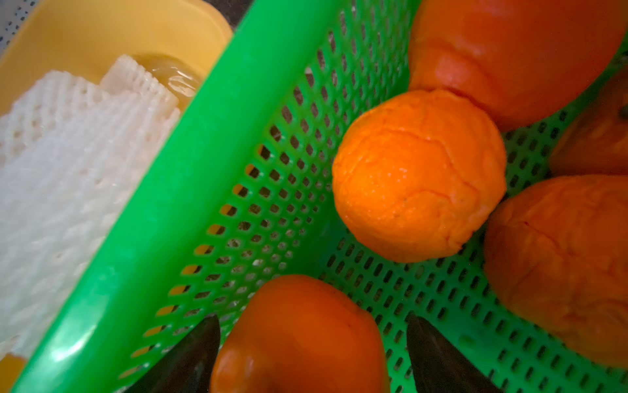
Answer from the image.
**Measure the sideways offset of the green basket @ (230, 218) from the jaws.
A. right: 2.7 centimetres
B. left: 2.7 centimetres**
B.

